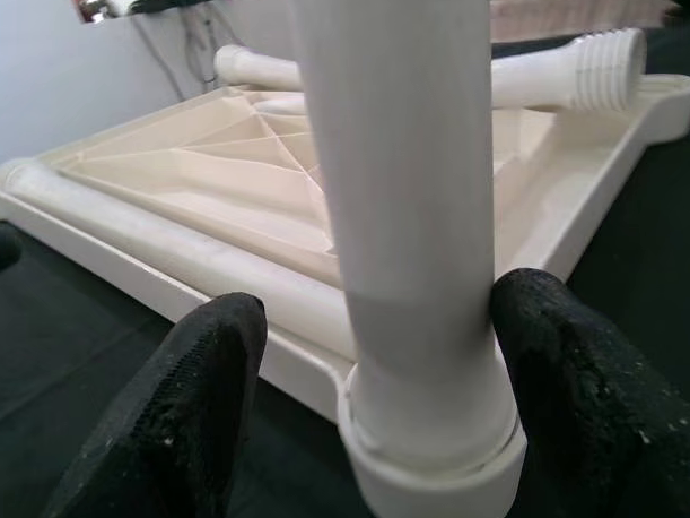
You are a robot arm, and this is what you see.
[request] Is the spot at (168, 353) further back in the scene than the spot at (274, 488)? Yes or no?
[reply] no
[request] If you measured from the camera, how much farther would the spot at (1, 210) be than the spot at (606, 328)? Measure in centimetres. Just the number.
[reply] 25.4
[request] Let me know whether the spot at (536, 438) is farther from the camera than 3 cm. Yes or no?
[reply] yes
